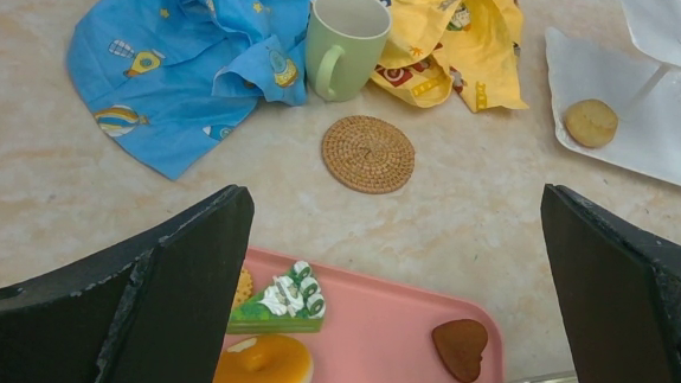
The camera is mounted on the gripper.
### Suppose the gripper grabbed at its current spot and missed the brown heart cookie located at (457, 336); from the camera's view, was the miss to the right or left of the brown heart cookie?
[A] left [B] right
A

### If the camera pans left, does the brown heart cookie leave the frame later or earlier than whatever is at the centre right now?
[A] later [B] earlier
B

